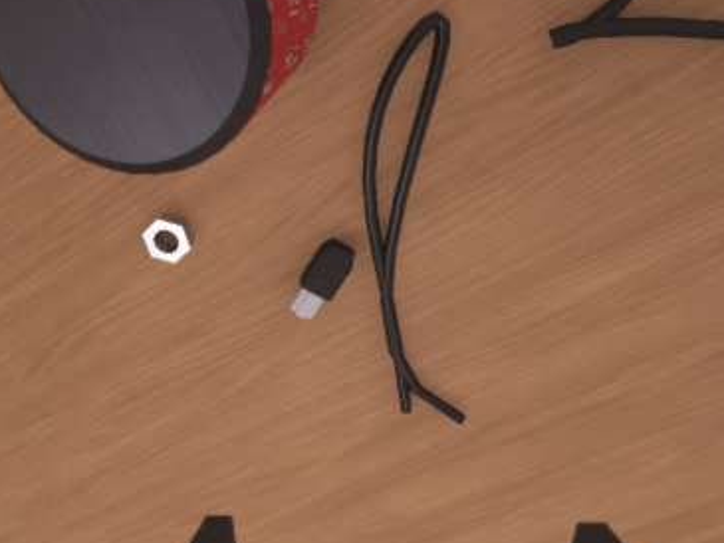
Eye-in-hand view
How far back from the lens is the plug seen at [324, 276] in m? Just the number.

0.270

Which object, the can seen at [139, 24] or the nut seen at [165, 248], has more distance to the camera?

nut

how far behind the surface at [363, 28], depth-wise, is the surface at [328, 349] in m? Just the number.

0.069

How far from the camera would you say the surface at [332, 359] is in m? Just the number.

0.307

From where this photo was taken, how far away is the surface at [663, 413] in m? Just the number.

0.318

